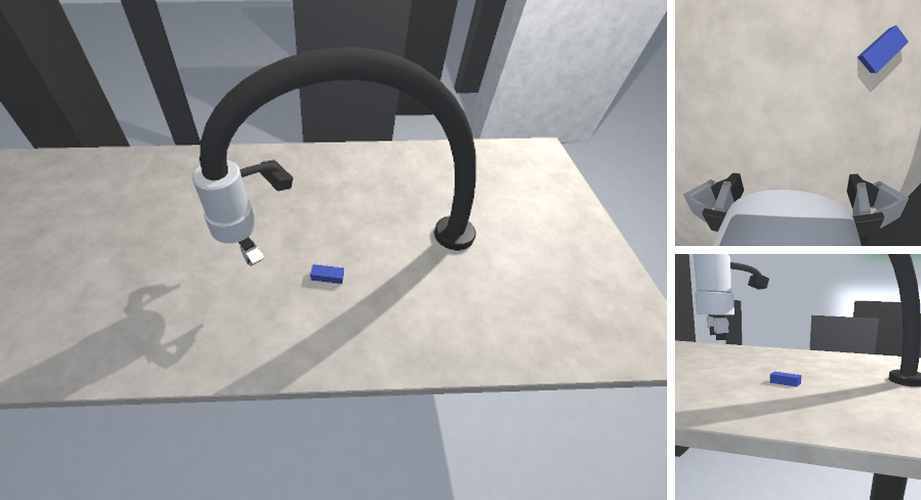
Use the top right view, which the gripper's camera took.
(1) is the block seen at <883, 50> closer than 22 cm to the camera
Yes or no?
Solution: yes
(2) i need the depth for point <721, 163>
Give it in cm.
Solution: approximately 24.1 cm
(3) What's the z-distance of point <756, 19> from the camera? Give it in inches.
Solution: approximately 7.0 in
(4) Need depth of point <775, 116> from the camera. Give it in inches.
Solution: approximately 8.5 in
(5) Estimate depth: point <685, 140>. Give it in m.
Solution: approximately 0.231 m
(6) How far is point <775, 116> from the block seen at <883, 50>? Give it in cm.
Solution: approximately 16.0 cm
